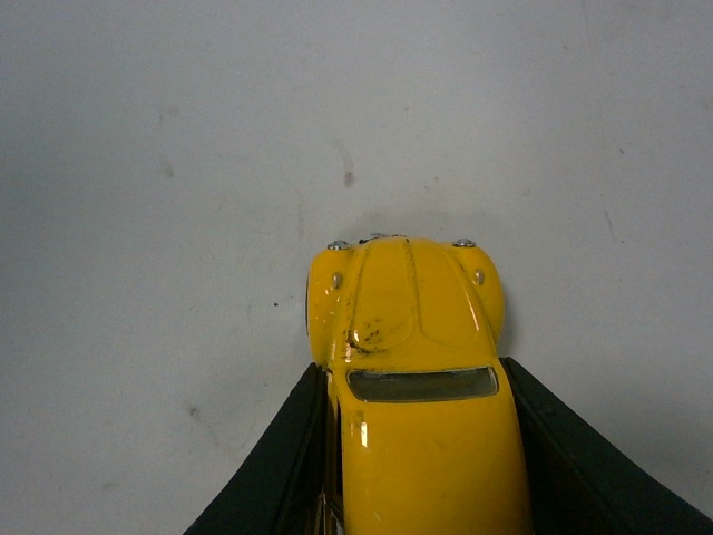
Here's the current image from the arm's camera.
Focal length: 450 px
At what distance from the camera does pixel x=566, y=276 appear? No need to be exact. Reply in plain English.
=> In this image, the depth of pixel x=566, y=276 is roughly 13 centimeters.
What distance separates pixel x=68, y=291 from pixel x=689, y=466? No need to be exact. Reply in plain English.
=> From pixel x=68, y=291 to pixel x=689, y=466 it is 18 centimeters.
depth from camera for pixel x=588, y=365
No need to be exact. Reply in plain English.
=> From where the picture was taken, pixel x=588, y=365 is about 13 centimeters away.
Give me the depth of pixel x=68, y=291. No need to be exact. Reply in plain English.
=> Looking through the camera, pixel x=68, y=291 is about 12 centimeters away.
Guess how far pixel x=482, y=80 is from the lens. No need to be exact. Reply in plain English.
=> Measured from the camera, pixel x=482, y=80 is 15 centimeters away.
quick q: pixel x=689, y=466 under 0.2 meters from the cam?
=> yes
